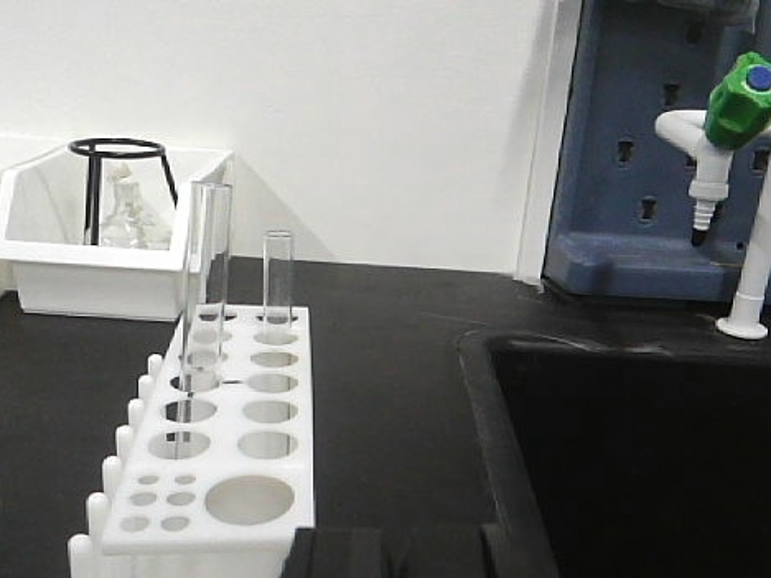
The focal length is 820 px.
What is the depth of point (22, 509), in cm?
43.6
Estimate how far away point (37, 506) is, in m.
0.440
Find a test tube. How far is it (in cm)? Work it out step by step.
Pixel: (279, 246)
Edge pixels: (277, 231), (277, 336)
Span in pixels = 336 - 231 = 105 px
True span: about 5.6 cm
Depth = focal length * true span / span in pixels = 820 * 5.6 / 105 = 43.7 cm
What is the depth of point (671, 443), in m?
0.738
